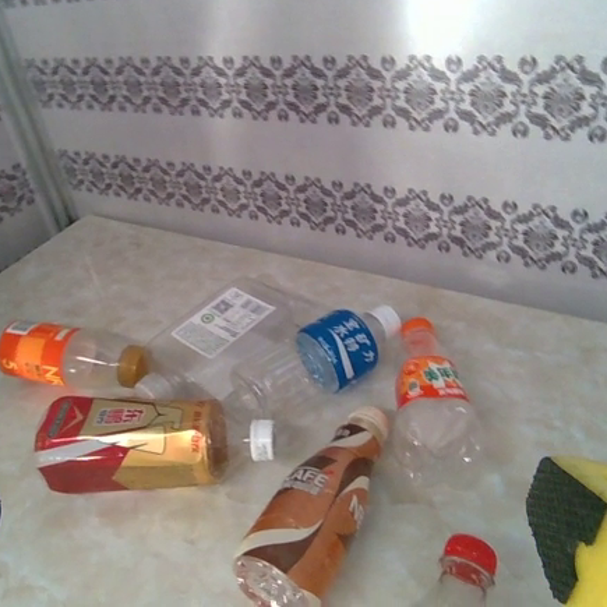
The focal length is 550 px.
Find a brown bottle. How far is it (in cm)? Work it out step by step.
Pixel: (310, 516)
Endpoints: (279, 488), (358, 528)
Size in the image = sqrt((358 - 279)^2 + (528 - 488)^2) = 89 px
Actual size: about 5.6 cm
Depth = focal length * actual size / size in the image = 550 * 5.6 / 89 = 34.6 cm
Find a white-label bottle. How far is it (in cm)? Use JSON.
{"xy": [226, 328], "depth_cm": 50.9}
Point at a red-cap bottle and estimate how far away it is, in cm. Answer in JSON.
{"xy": [466, 561], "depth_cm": 31.9}
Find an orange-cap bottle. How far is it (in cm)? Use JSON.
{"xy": [429, 391], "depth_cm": 40.7}
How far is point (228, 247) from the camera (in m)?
0.72
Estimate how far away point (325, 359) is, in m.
0.46
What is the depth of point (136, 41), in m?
0.64
